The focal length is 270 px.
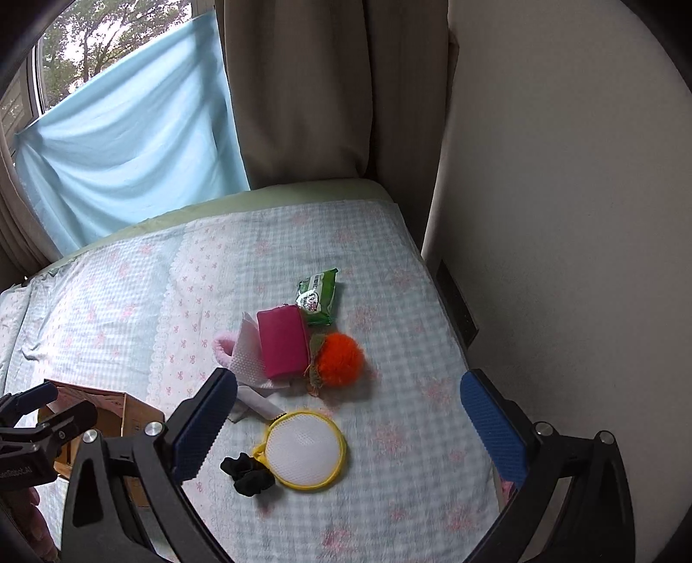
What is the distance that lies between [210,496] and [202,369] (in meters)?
0.21

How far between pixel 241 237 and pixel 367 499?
1.847 feet

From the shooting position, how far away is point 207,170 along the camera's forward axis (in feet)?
2.70

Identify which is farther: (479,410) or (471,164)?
(471,164)

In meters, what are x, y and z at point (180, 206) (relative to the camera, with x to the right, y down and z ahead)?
(-0.692, -0.374, 0.903)

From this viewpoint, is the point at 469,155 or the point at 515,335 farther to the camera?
the point at 469,155

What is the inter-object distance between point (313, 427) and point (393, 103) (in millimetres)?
719

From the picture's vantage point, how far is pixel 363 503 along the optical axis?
263 mm

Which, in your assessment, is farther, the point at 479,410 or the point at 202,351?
the point at 202,351

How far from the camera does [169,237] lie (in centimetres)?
59.0

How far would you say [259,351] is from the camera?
0.36 m

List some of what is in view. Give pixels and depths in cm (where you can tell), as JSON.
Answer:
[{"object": "green packet", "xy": [318, 295], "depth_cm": 41.2}, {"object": "black scrunchie", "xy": [249, 474], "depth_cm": 25.8}, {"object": "magenta pouch", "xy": [283, 342], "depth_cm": 36.0}, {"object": "blue cloth", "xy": [121, 152]}, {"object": "beige wall", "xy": [562, 217], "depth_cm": 28.7}, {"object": "open cardboard box", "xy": [108, 416]}]

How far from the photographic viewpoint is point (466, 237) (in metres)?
0.60

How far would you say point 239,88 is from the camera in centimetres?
47.1

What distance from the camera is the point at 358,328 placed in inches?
16.61

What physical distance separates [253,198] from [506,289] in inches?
26.39

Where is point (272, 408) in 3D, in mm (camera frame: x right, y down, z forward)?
(-102, 153, 332)

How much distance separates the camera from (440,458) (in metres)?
0.29
